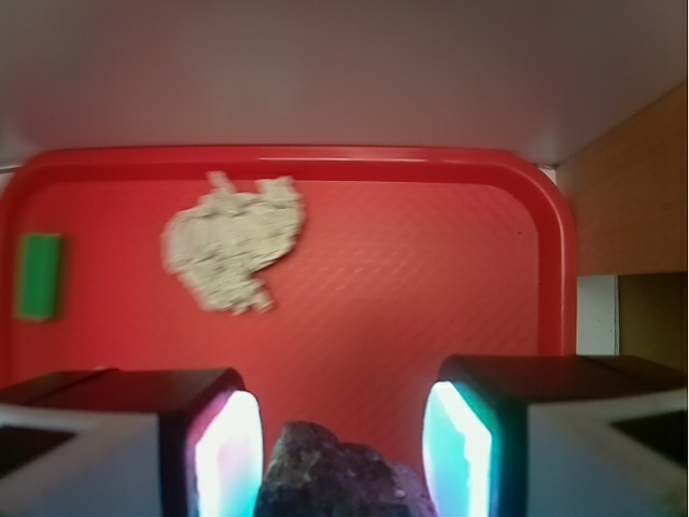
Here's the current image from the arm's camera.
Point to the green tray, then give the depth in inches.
I can't tell, because I don't see any green tray.
Guess how far the point at (205, 150) is from the lens.
9.5 inches
